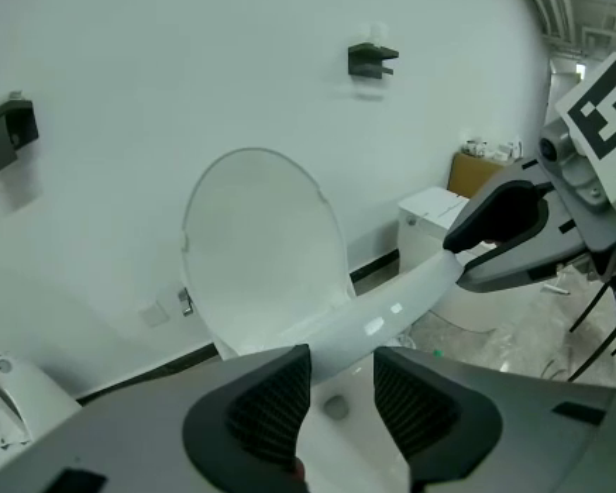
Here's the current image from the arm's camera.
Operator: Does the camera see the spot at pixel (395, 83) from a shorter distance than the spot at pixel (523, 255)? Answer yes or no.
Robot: No.
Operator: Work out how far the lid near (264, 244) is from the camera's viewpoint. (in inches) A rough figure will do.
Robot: 17 inches.
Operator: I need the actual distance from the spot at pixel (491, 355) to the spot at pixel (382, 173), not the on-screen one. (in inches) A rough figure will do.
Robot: 39 inches.
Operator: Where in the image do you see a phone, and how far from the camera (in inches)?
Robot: I can't spot any phone.
